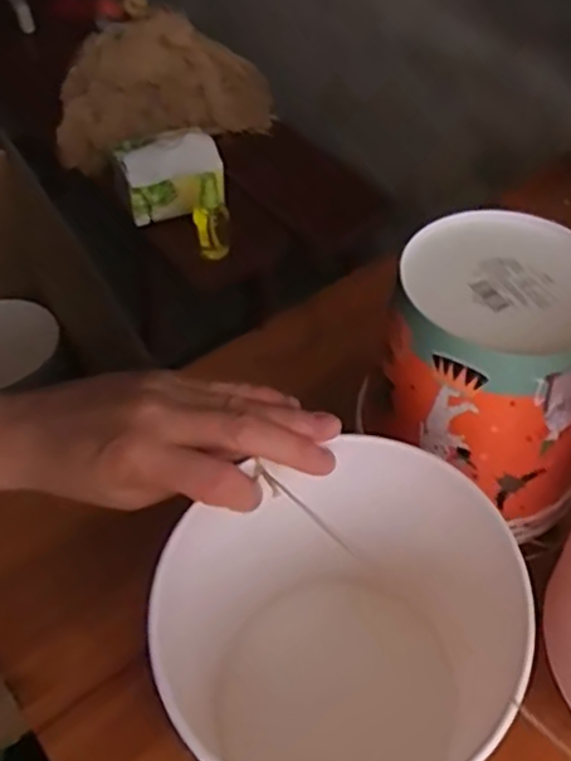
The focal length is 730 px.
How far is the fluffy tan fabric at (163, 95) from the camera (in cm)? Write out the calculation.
Edges: (60, 89), (270, 90)
Physical size ≈ 33.0 cm
Size in pixels = sqrt((270 - 60)^2 + (90 - 89)^2) = 210 px
Depth = focal length * physical size / size in pixels = 730 * 33.0 / 210 = 114.7 cm
